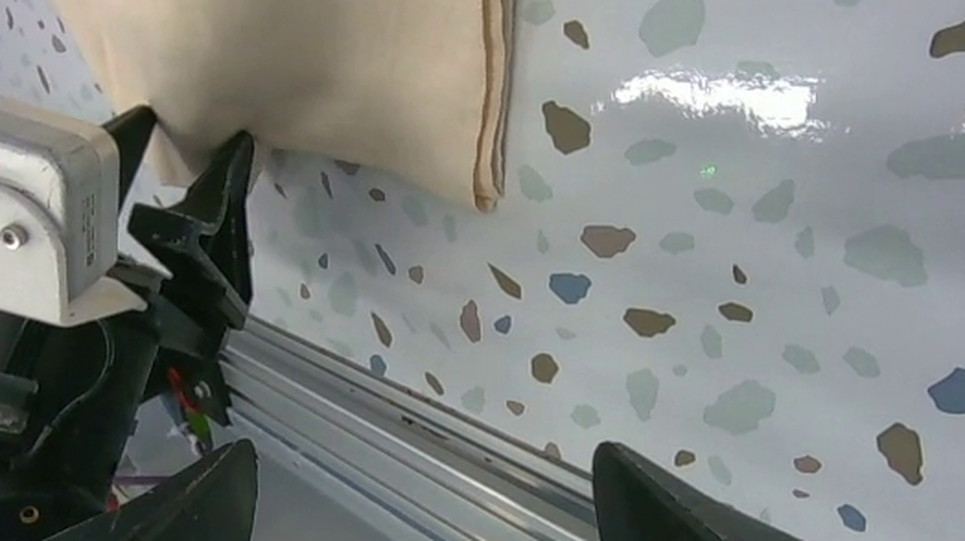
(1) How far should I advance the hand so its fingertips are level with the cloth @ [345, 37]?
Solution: 15.7cm
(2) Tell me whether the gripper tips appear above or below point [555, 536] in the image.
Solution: Above
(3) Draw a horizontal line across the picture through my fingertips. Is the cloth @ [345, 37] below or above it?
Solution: Above
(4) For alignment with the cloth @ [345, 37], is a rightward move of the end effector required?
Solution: No
